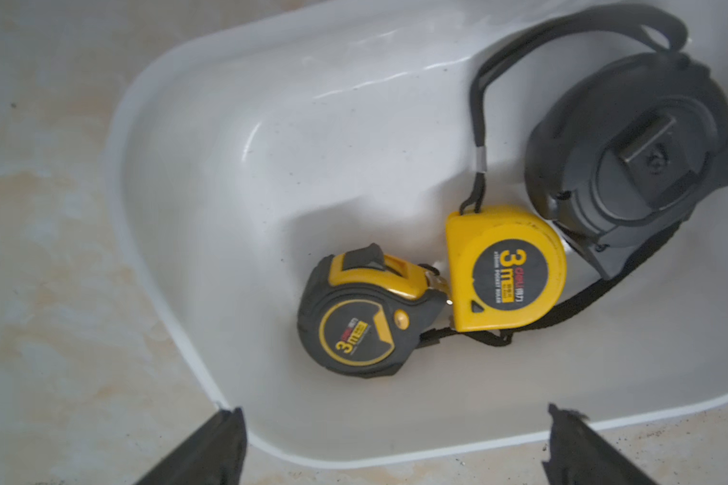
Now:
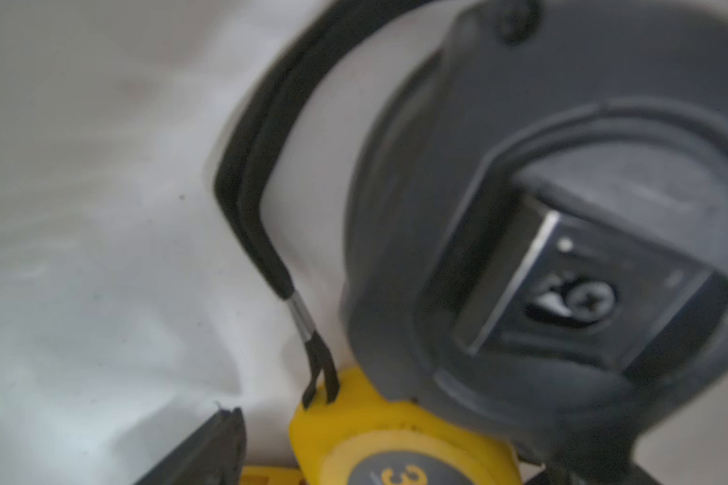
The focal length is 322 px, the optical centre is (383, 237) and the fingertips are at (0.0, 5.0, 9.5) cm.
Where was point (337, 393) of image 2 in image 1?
[479, 210]
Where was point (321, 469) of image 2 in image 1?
[466, 245]
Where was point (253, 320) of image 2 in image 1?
[438, 159]
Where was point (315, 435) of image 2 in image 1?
[467, 224]
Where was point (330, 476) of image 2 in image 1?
[470, 251]
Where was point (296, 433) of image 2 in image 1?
[453, 225]
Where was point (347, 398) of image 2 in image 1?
[490, 210]
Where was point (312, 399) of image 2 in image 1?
[465, 210]
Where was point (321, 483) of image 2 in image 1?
[462, 255]
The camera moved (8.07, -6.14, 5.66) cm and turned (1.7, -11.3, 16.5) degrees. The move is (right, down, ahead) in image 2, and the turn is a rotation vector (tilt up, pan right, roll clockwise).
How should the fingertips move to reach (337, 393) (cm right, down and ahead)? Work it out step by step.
In image 1: (479, 210)
Lens distortion: small
Corrected for the turn = (479, 210) rotated by (-1.7, 11.3, -16.5) degrees = (540, 180)
Parallax in y = 180 - 393 = -213 px
Pixels from centre = 180 - 237 = -57 px
Depth = (focal length * move down - pixels from centre * move ahead) / parallax = (322 * (-6.14) - (-57) * 5.66) / (-213) = (-1977.08 - (-322.62)) / (-213) = -1654.46 / (-213) = 7.8 cm
Right of the camera ~ -1.1 cm
Down from the camera ~ 3.5 cm
From the fingertips = (right, down, depth) - fingertips = (-1.1, 3.5, 7.8) - (0.0, 5.0, 9.5) = (-1.1, -1.5, -1.7) cm
Between the fingers? no
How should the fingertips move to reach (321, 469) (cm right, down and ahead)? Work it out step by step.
In image 1: (466, 245)
Lens distortion: small
Corrected for the turn = (466, 245) rotated by (-1.7, 11.3, -16.5) degrees = (538, 220)
Parallax in y = 220 - 469 = -249 px
Pixels from centre = 220 - 237 = -17 px
Depth = (focal length * move down - pixels from centre * move ahead) / parallax = (322 * (-6.14) - (-17) * 5.66) / (-249) = (-1977.08 - (-96.22)) / (-249) = -1880.86 / (-249) = 7.6 cm
Right of the camera ~ -1.5 cm
Down from the camera ~ 5.1 cm
From the fingertips = (right, down, depth) - fingertips = (-1.5, 5.1, 7.6) - (0.0, 5.0, 9.5) = (-1.5, 0.1, -1.9) cm
Between the fingers? yes
